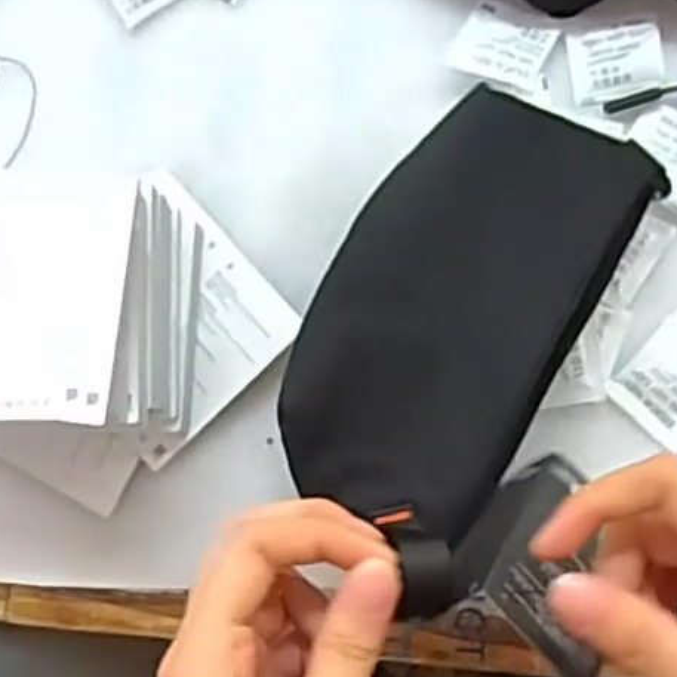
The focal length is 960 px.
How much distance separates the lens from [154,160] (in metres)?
0.438

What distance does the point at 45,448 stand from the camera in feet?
1.370

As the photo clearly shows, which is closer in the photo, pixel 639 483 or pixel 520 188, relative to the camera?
pixel 639 483

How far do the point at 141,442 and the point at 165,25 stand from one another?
0.193 metres

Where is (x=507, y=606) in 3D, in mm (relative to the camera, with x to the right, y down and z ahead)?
(52, 83, 289)

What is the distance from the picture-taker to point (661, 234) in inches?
15.78

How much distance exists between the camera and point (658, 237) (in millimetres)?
400

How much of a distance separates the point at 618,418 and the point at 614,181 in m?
0.097

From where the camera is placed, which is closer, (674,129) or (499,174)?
(499,174)

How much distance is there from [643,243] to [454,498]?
0.153 meters

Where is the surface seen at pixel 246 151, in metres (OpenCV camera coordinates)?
(-0.041, -0.083, 0.437)

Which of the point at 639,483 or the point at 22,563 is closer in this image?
the point at 639,483

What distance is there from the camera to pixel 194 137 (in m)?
0.442

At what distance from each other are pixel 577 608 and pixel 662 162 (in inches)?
8.64

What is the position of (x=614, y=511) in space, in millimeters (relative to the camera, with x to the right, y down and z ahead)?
(80, 51, 273)

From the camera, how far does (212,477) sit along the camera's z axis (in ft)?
1.343

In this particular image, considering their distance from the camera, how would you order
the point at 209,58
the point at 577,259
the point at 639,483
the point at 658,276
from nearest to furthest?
1. the point at 639,483
2. the point at 577,259
3. the point at 658,276
4. the point at 209,58

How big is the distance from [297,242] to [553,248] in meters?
0.122

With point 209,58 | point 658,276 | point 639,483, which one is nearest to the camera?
point 639,483

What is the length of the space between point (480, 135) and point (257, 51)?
0.133 metres

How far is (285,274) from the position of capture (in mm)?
415

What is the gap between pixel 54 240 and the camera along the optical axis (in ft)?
1.158

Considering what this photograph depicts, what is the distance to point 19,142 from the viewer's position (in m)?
0.453
